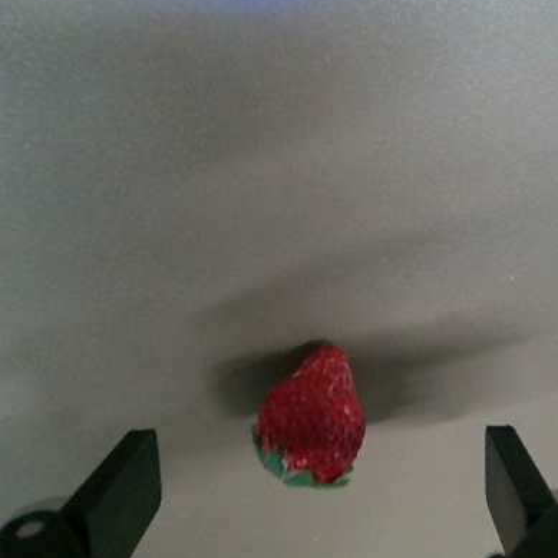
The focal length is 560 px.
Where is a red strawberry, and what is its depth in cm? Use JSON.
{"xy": [313, 418], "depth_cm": 14.6}
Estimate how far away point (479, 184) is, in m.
0.146
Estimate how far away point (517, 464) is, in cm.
12.5
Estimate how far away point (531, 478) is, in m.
0.119
